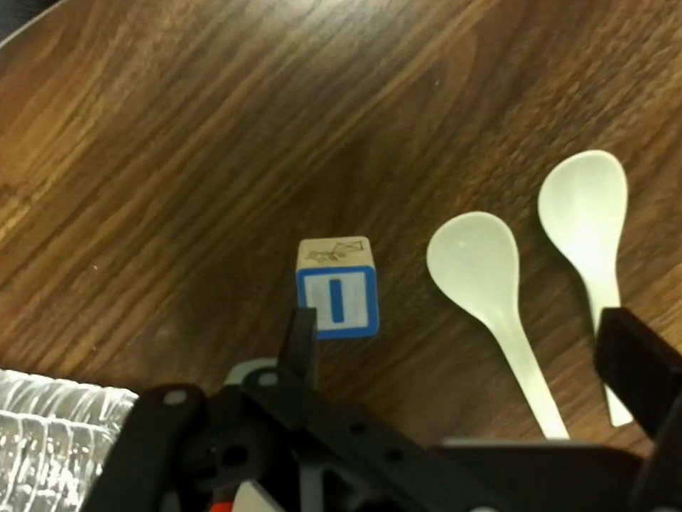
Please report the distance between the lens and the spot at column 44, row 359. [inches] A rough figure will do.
9 inches.
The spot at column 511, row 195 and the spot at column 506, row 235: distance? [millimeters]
17 millimeters.
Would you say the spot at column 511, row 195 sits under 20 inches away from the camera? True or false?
True.
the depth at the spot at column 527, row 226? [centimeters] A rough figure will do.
22 centimeters.
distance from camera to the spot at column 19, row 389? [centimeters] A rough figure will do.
20 centimeters.
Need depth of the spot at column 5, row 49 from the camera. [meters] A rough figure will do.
0.19 meters.
